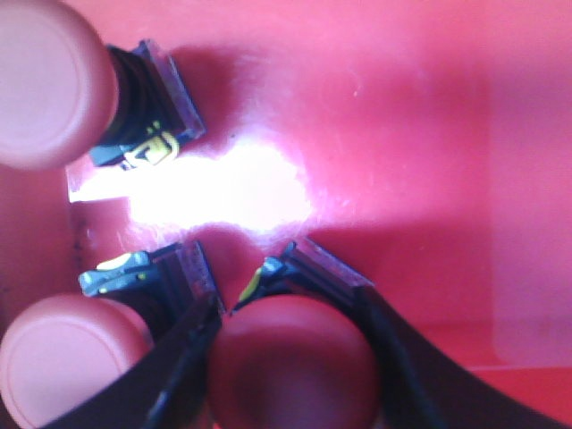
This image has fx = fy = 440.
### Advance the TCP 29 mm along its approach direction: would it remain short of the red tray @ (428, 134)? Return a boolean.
true

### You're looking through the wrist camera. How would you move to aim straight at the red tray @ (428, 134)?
The sideways and vertical offset from the gripper's axis to the red tray @ (428, 134) is 50 mm to the right and 38 mm up.

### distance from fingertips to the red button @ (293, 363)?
From the fingertips, the distance to the red button @ (293, 363) comes to 30 mm.

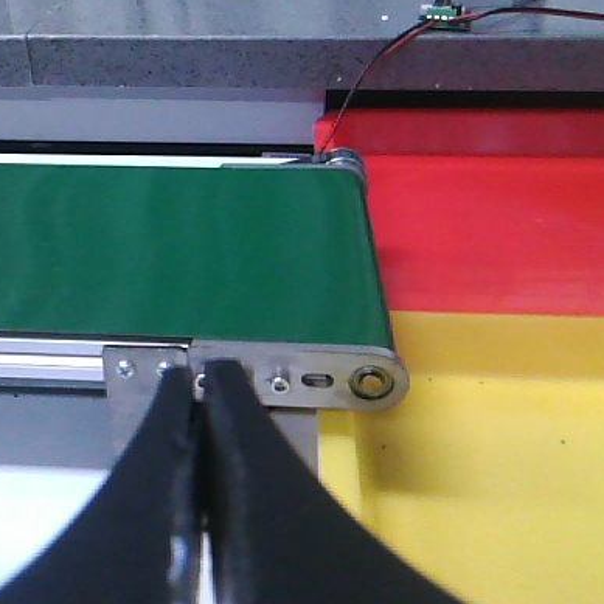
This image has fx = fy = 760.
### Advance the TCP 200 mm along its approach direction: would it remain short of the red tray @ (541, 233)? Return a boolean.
true

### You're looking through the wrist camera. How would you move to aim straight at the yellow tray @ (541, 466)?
The sideways and vertical offset from the gripper's axis to the yellow tray @ (541, 466) is 138 mm to the right and 137 mm down.

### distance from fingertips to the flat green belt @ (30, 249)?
From the fingertips, the distance to the flat green belt @ (30, 249) comes to 248 mm.

